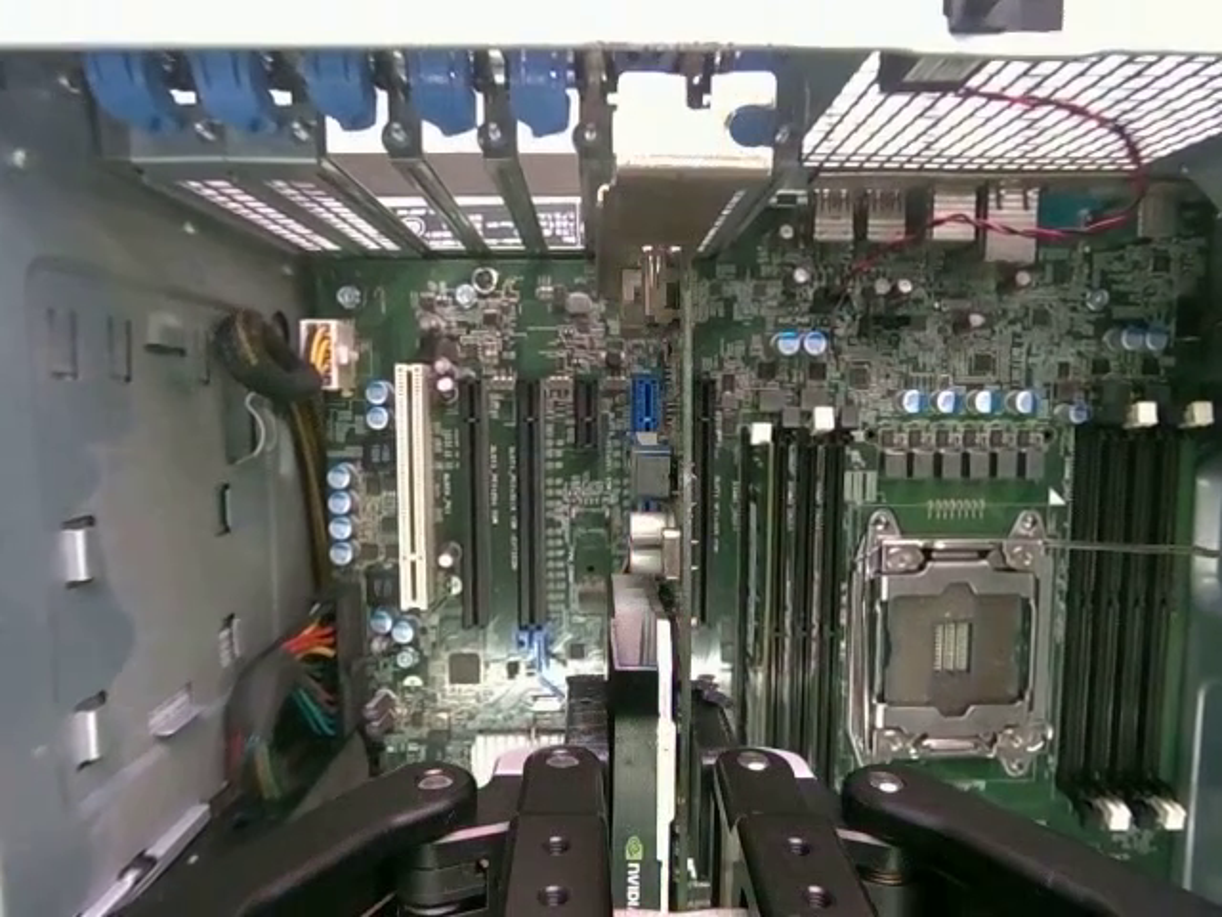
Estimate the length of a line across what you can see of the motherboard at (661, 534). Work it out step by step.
Physical size ≈ 31.3 cm
Edges: (332, 530), (1181, 542)
Size in the image = sqrt((1181 - 332)^2 + (542 - 530)^2) = 849 px
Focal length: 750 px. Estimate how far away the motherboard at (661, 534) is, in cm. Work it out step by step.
Distance = focal length * physical size / size in the image = 750 * 31.3 / 849 = 27.7 cm
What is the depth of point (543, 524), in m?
0.275
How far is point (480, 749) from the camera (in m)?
0.280
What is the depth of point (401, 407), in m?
0.260
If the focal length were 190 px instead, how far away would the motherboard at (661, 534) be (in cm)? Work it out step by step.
Distance = focal length * physical size / size in the image = 190 * 31.3 / 849 = 7.0 cm
